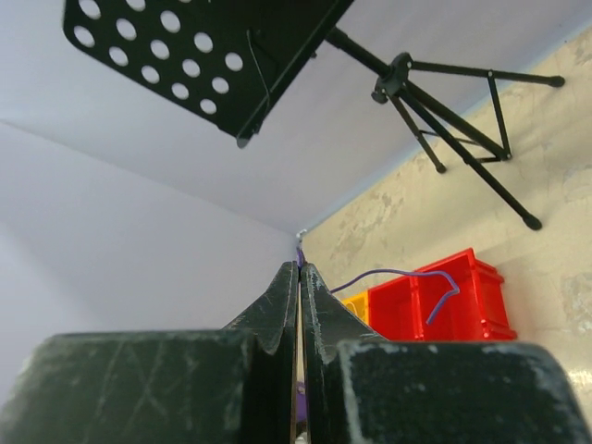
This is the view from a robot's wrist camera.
How far is the spot at pixel [15, 118] from the spot at pixel [126, 57]?
A. 33.0 centimeters
B. 69.3 centimeters
=> B. 69.3 centimeters
How far is the spot at pixel [428, 216] from the spot at pixel [348, 406]?
A. 45.4 centimeters
B. 78.9 centimeters
C. 15.0 centimeters
D. 26.1 centimeters
=> B. 78.9 centimeters
How far is the spot at pixel [192, 284] from the spot at pixel [418, 165]?
A. 15.7 centimeters
B. 142.8 centimeters
C. 32.8 centimeters
D. 68.4 centimeters
=> D. 68.4 centimeters
How far off is the spot at pixel [15, 118] from whoever took this picture?
A. 398.5 centimeters
B. 193.2 centimeters
C. 45.4 centimeters
D. 93.7 centimeters
=> D. 93.7 centimeters
